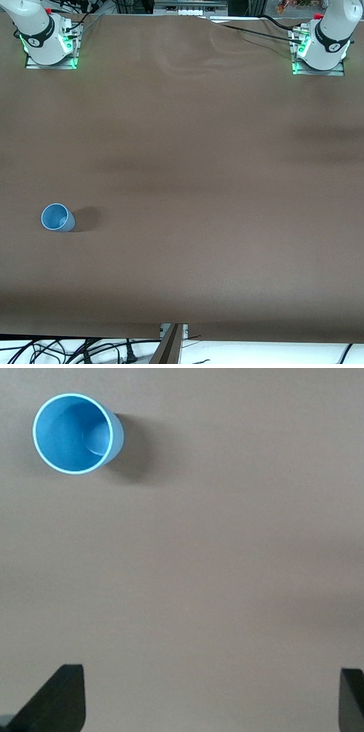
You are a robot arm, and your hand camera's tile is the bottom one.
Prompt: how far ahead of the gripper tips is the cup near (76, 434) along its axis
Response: 14.6 in

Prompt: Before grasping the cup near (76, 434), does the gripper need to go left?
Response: yes

